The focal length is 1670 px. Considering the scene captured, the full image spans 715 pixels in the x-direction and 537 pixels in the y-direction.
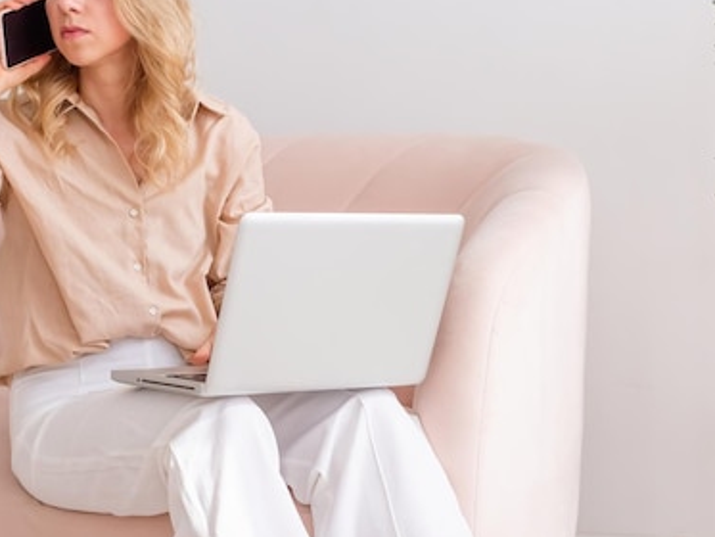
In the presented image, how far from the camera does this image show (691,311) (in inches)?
116

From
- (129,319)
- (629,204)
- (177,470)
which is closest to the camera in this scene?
(177,470)

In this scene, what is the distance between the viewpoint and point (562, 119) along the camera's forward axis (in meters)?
2.99

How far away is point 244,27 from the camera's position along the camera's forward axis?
319 centimetres

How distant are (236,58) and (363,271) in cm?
133

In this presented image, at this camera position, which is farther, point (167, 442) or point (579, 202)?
point (579, 202)

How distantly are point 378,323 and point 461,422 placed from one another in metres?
0.22

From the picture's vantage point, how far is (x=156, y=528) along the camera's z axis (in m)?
2.12

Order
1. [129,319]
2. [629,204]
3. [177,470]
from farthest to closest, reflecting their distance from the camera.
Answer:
1. [629,204]
2. [129,319]
3. [177,470]

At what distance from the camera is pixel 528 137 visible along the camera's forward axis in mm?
3028

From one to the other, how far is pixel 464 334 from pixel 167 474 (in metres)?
0.43

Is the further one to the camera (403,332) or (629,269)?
(629,269)

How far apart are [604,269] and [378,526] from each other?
3.60 ft

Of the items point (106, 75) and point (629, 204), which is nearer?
point (106, 75)

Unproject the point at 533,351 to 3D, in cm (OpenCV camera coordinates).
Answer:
(24, 12, 231)

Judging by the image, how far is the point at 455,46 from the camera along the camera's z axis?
10.0 feet

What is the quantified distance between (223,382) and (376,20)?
4.28 feet

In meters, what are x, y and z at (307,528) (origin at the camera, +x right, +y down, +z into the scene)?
(-0.06, 0.32, 2.08)

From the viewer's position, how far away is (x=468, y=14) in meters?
3.04

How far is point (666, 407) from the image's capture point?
298cm

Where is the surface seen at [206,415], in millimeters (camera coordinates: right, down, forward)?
(-182, 176, 2003)

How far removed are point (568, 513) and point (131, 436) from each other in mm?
763

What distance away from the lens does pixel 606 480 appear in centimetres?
303
